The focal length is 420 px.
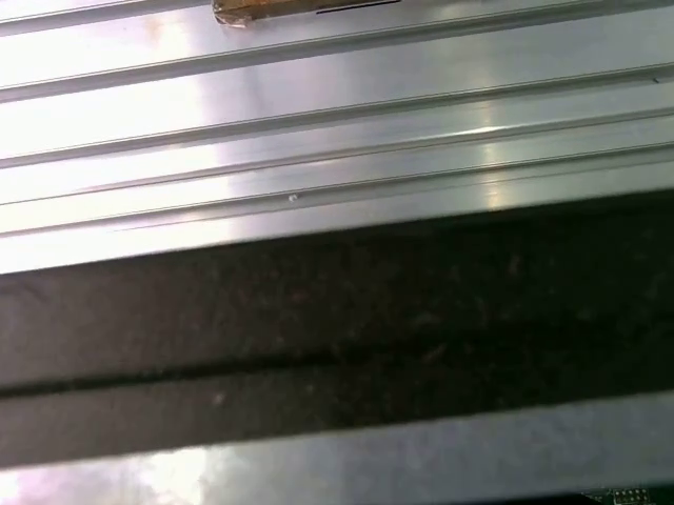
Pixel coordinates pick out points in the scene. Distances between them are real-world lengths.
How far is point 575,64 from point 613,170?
0.06 metres

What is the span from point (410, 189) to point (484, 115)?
0.05 m

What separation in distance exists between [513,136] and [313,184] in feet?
0.35

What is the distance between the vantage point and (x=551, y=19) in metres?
0.21

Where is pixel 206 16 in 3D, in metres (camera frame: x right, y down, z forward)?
(-0.069, -0.129, 0.220)

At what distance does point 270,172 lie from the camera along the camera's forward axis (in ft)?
0.71

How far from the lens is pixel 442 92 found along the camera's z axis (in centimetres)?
20.9

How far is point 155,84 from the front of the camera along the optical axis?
0.713 feet

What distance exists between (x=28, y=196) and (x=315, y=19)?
178mm

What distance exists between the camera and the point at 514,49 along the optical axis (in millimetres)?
209

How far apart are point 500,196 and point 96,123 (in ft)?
0.71

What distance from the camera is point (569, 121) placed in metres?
0.21

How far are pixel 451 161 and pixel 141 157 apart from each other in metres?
0.16

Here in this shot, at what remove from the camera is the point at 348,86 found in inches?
8.32

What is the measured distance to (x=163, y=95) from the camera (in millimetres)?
216

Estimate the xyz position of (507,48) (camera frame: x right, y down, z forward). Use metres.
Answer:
(0.087, -0.106, 0.209)

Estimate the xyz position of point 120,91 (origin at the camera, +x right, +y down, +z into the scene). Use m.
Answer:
(-0.114, -0.088, 0.218)

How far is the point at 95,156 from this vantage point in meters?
0.22
